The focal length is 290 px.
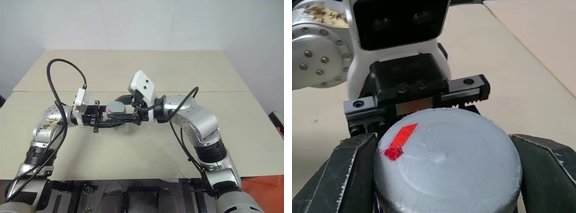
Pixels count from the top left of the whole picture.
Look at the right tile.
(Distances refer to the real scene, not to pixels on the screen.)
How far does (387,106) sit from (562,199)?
94 millimetres

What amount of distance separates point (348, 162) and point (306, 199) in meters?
0.013

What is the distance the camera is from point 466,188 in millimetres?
82

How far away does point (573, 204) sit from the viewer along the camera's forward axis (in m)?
0.066

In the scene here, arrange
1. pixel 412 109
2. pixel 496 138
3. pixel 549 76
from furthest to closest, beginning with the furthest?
pixel 549 76, pixel 412 109, pixel 496 138

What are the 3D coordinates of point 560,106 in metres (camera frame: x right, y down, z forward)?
(0.166, 0.001, 0.393)

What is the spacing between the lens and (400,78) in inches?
5.81

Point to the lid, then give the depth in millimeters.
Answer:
[445, 172], 86 millimeters

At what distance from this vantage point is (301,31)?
19.9 centimetres

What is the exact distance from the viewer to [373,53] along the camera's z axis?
15.1cm

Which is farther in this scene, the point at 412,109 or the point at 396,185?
the point at 412,109

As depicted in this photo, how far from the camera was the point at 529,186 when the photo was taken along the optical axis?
0.291ft

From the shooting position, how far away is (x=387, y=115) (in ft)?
0.485

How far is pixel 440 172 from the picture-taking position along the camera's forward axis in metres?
0.086

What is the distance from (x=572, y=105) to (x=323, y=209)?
0.395m

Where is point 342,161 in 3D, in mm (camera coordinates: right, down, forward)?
(-23, 14, 72)

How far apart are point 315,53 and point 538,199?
18.2 cm

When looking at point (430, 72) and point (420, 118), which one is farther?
point (430, 72)
